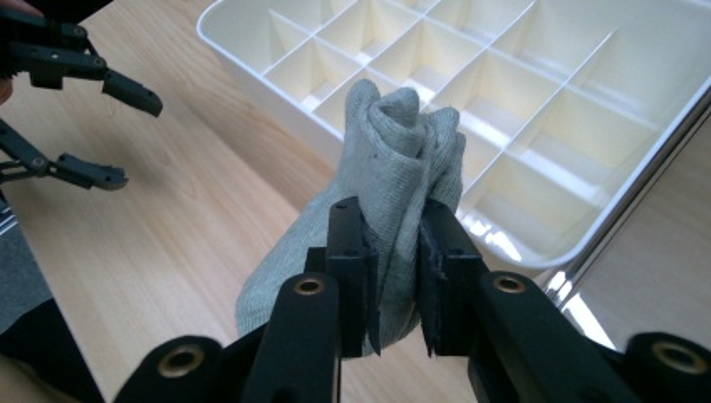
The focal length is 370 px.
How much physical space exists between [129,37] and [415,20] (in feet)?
1.075

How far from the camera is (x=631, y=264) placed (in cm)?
21.9

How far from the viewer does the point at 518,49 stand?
28.8 centimetres

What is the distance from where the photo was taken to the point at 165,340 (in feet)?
0.804

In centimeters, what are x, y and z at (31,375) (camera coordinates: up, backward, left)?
(-14.6, -30.4, 27.1)

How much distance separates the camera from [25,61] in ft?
0.748

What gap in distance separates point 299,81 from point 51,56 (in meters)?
0.166

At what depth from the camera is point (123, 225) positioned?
0.959 feet

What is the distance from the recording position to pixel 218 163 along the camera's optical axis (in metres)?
0.305

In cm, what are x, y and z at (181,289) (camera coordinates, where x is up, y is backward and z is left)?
(-6.3, -26.0, 12.4)

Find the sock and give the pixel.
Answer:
[394, 193]

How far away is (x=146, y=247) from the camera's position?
0.917 feet

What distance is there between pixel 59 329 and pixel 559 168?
1.445 ft

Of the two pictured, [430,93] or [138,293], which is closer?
[138,293]

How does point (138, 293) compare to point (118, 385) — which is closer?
point (118, 385)

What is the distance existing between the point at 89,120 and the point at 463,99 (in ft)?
1.155

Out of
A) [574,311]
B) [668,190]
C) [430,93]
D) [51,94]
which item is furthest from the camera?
[51,94]

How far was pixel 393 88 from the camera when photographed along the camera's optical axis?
0.831 ft
